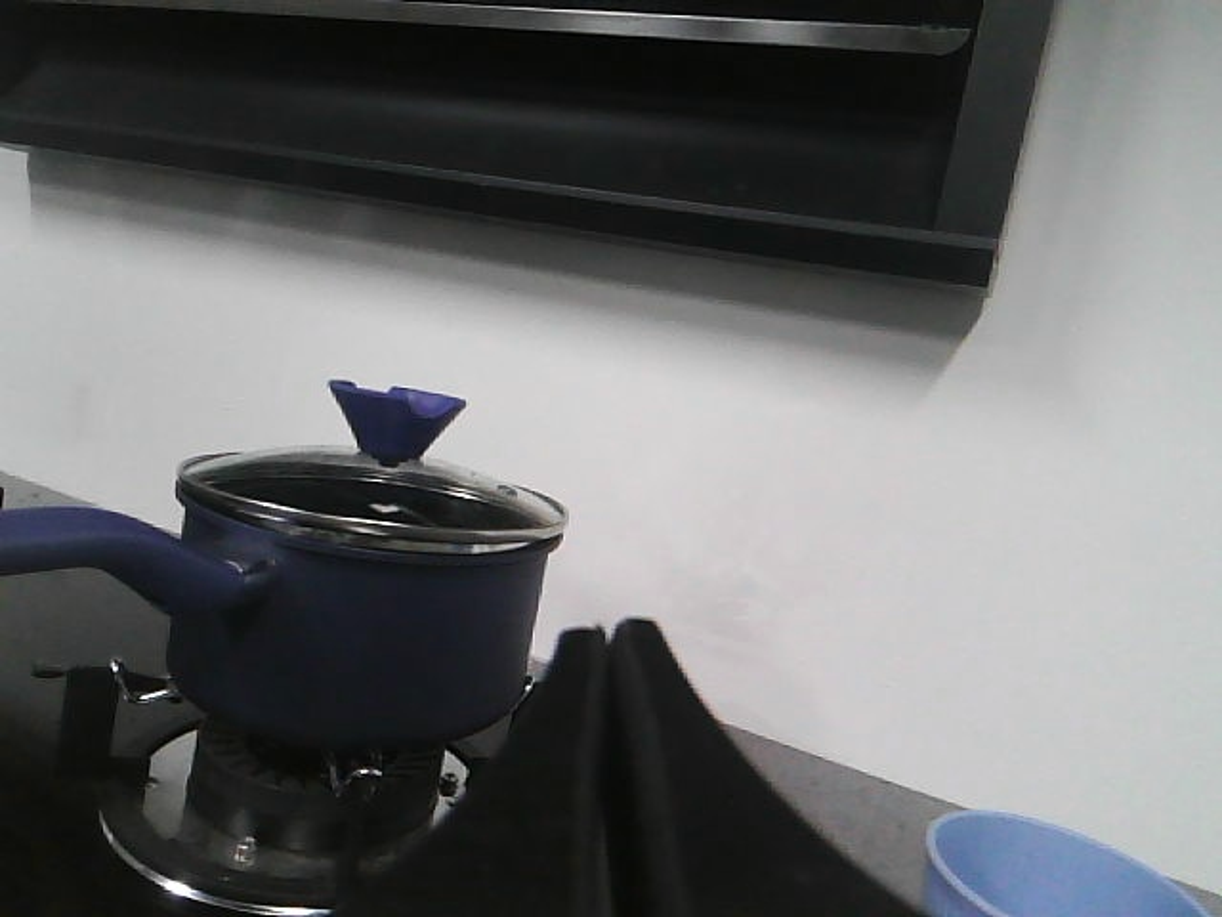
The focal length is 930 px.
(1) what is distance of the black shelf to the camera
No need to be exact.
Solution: 22 in
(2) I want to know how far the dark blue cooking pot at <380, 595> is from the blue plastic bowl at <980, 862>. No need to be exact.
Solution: 9 in
